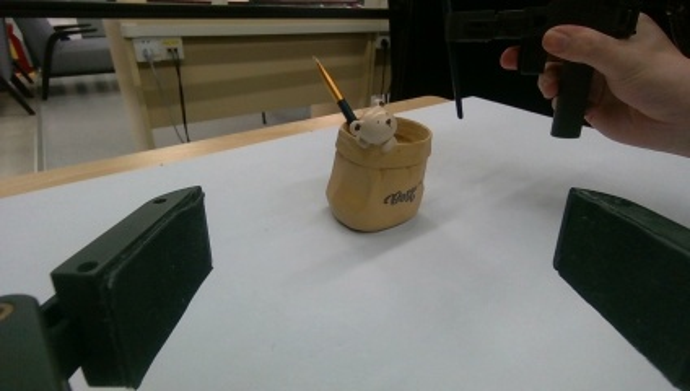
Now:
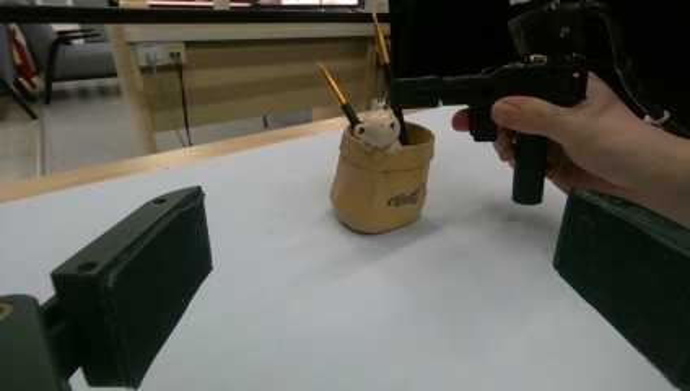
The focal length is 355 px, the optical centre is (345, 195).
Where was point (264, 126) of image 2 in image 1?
[262, 122]
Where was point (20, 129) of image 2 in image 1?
[17, 125]
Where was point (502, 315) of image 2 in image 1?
[498, 314]
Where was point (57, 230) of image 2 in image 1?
[50, 227]
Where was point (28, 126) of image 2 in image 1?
[25, 122]
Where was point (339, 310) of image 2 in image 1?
[334, 309]
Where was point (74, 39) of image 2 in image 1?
[71, 35]
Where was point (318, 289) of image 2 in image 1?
[312, 287]
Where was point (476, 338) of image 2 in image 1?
[471, 337]
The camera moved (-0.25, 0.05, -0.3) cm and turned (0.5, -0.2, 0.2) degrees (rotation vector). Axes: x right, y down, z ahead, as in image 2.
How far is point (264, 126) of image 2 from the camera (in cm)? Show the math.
In image 1: (262, 122)
Lens distortion: small
With the camera's turn undone = (262, 122) rotated by (-0.5, 0.2, -0.2) degrees = (263, 126)
Shift in x = 263 - 264 = -1 px, too small to triangulate
Depth ≈ 254.0 cm
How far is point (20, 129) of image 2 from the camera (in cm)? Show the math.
In image 1: (17, 125)
Lens distortion: small
With the camera's turn undone = (17, 125) rotated by (-0.5, 0.2, -0.2) degrees = (20, 130)
Shift in y = 130 - 129 = 1 px, too small to triangulate
Depth ≈ 239.4 cm
